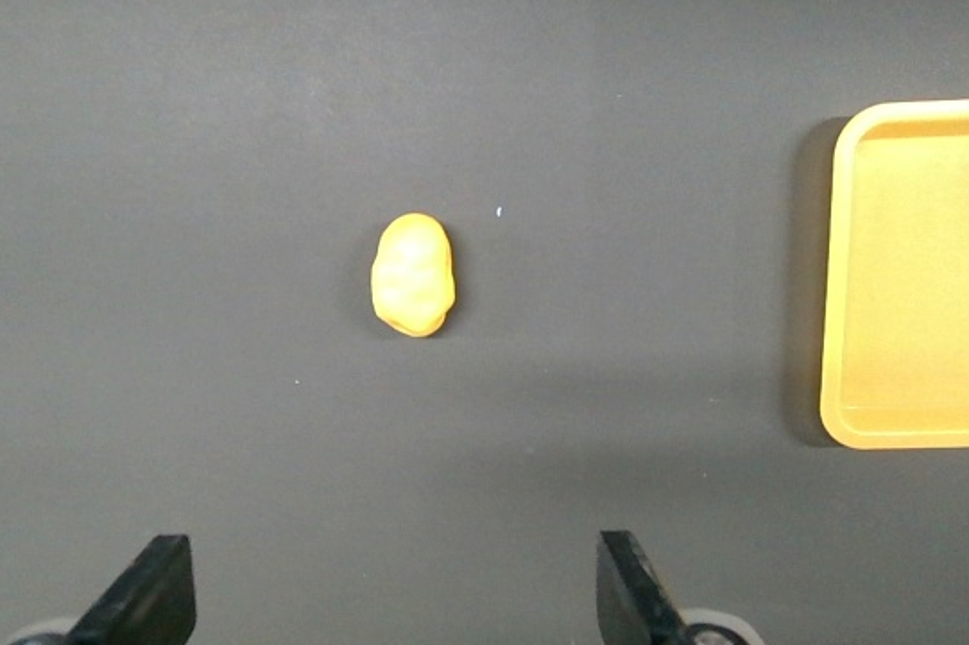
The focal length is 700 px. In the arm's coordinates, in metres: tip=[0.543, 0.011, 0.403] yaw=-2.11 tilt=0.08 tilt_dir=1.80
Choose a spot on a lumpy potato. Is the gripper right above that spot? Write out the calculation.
Lumpy potato: pixel (412, 275)
Going straight down, the gripper lands at: (455, 322)
Gap right in the image ~ -0.029 m
Gap up in the image ~ 0.042 m
Image right, in the arm's axes = (cos(yaw), sin(yaw)) = (cos(-2.11), sin(-2.11)) = (-0.513, -0.858)
Image up, in the arm's axes = (-sin(yaw), cos(yaw)) = (0.858, -0.513)
Move = gap right * image right + gap up * image up = -0.029 * (-0.513, -0.858) + 0.042 * (0.858, -0.513) = (0.051, 0.003) m
Goal = tip + move = (0.543, 0.011) + (0.051, 0.003) = (0.594, 0.014) m
Length of the move = sqrt(0.051**2 + 0.003**2) = 0.051 m
Lined up (within 0.02 m)? 0.051 >= 0.02, so no
